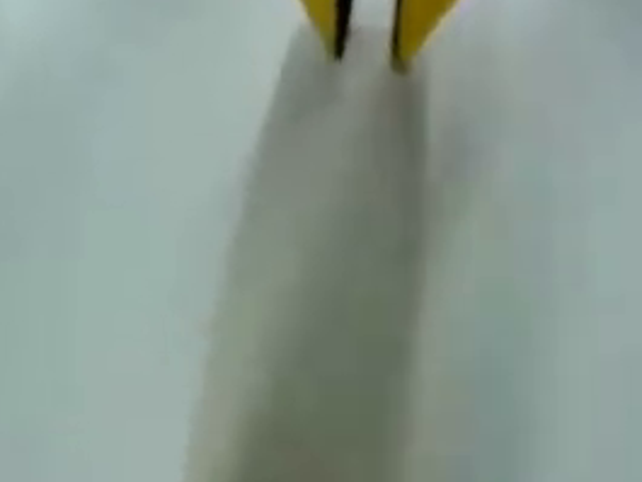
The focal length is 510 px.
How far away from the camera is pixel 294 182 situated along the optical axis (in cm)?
19.4

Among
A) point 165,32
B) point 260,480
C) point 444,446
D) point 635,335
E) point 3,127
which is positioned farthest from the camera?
point 165,32

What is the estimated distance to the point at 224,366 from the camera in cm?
16.4

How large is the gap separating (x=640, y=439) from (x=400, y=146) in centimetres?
14.9

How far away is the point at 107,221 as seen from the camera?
0.636ft

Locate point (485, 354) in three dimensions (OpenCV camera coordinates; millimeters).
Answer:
(58, 38, 169)

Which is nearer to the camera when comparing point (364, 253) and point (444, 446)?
point (444, 446)

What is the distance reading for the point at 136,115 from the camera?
222 millimetres

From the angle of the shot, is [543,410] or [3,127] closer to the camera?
[543,410]

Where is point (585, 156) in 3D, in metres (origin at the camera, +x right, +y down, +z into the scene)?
(0.123, -0.046, 0.216)

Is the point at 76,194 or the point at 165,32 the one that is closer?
the point at 76,194

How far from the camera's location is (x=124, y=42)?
25.1cm

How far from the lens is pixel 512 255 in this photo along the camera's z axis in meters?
0.188

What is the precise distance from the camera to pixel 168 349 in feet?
0.552

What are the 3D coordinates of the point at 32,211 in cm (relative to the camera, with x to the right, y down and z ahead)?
(-12.4, -1.9, 19.8)

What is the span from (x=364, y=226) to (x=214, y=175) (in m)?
0.066

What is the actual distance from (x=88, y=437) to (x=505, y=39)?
27.5 cm

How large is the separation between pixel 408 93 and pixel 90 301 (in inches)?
6.39

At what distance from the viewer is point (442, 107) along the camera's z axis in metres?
0.224

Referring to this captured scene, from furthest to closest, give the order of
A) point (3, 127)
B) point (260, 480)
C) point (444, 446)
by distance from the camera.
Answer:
point (3, 127), point (444, 446), point (260, 480)

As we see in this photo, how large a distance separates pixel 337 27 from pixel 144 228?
0.107m

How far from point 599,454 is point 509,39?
0.214 m

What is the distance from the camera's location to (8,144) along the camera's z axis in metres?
0.219
